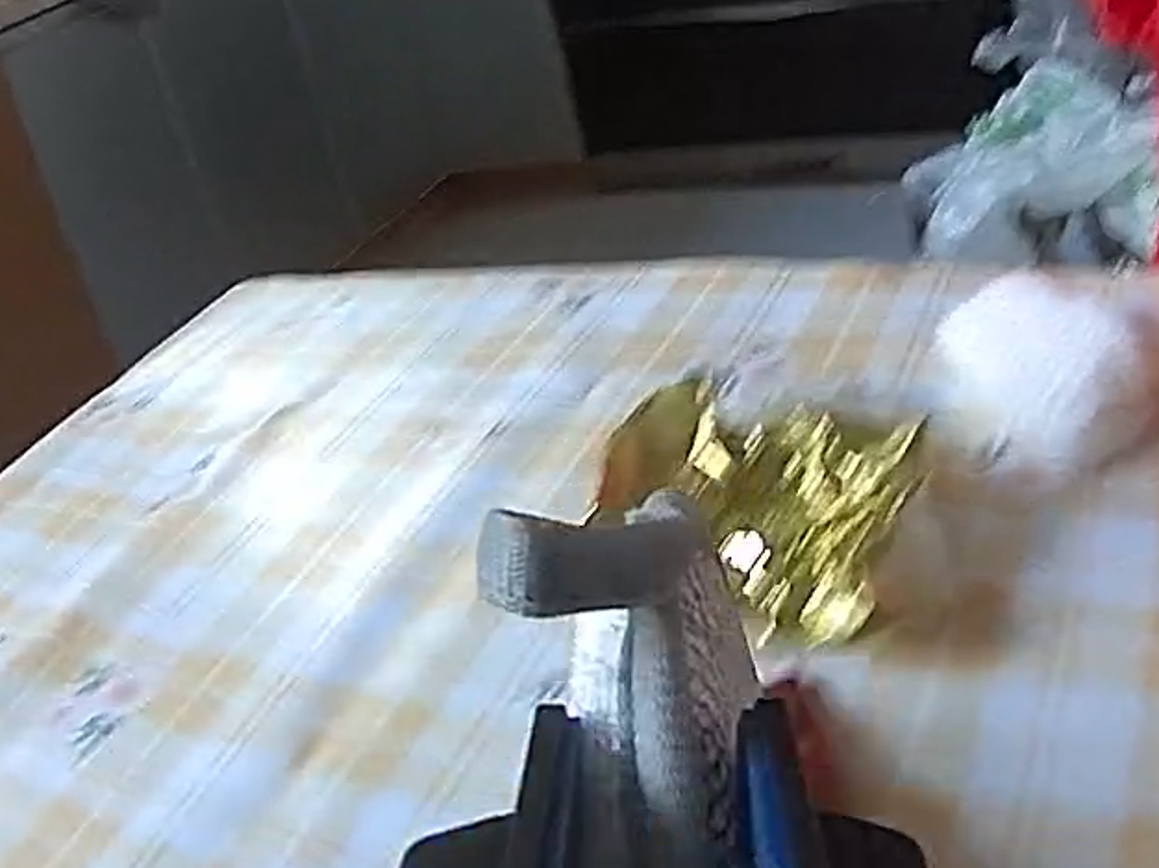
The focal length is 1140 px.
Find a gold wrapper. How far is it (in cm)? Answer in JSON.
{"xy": [802, 491], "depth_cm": 46.0}
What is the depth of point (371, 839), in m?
0.401
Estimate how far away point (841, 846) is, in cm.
9.6
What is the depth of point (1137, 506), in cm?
47.0
